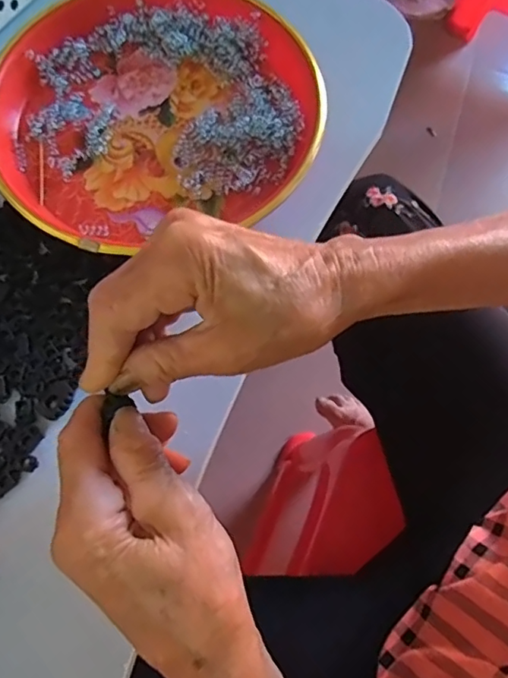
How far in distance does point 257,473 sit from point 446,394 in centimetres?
62.1

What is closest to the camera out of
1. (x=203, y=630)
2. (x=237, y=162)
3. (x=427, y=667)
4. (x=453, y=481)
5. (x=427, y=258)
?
(x=203, y=630)

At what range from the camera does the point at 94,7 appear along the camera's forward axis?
388 mm

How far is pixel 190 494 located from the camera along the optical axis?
222mm

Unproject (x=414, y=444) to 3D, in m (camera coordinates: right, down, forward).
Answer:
(0.138, 0.091, 0.472)

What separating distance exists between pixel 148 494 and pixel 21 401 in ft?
0.412

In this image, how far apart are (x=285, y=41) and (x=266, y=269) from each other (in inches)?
9.54

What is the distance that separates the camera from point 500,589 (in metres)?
0.311

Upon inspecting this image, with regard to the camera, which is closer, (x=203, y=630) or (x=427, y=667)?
(x=203, y=630)

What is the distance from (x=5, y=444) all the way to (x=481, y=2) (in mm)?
1549

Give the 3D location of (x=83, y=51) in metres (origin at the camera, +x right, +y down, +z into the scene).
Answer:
(-0.124, -0.208, 0.389)

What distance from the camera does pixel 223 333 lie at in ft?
0.728

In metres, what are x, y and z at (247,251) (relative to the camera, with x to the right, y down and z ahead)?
(-0.002, -0.035, 0.218)

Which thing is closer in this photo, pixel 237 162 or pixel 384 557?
pixel 237 162

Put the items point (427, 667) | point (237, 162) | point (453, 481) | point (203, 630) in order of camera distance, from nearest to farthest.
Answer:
point (203, 630) < point (427, 667) < point (237, 162) < point (453, 481)

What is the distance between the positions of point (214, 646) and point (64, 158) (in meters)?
0.301

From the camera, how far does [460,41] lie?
4.764 ft

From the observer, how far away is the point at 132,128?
0.373 meters

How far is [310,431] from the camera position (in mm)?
1021

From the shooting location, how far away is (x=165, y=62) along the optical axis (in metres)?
0.391

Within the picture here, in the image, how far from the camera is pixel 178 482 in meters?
0.224

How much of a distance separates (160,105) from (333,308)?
240 millimetres

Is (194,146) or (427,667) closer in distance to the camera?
(427,667)
